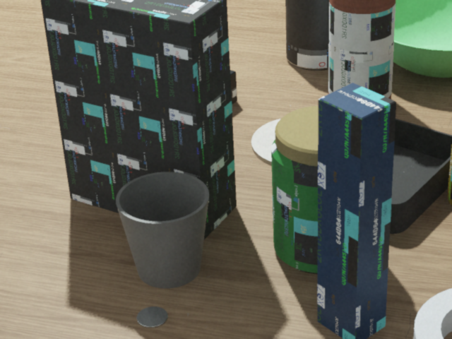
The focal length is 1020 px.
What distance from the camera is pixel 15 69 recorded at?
124.6 centimetres

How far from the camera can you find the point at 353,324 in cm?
78.5

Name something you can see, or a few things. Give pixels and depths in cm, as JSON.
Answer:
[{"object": "box", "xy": [354, 209], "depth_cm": 73.0}, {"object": "coin", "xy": [152, 317], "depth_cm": 83.4}]

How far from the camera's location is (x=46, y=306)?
0.855 metres

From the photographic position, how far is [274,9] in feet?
4.486

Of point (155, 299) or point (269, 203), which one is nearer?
point (155, 299)

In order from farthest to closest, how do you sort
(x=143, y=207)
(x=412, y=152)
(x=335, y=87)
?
(x=335, y=87) > (x=412, y=152) > (x=143, y=207)

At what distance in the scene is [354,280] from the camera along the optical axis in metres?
0.763

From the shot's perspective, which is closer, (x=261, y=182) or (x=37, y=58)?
(x=261, y=182)

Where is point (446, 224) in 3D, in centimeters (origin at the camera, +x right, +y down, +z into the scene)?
(20.2, 5.0, 93.0)

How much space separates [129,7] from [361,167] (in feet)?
0.852

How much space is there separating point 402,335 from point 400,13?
1.834ft

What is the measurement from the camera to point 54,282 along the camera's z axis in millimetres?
882

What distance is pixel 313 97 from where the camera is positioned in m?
1.151

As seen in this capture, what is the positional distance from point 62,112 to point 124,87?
8.6cm

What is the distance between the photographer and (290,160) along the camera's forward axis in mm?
827

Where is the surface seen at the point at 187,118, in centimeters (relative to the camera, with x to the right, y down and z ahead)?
(-3.3, -4.4, 86.4)

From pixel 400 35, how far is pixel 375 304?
53.7 cm
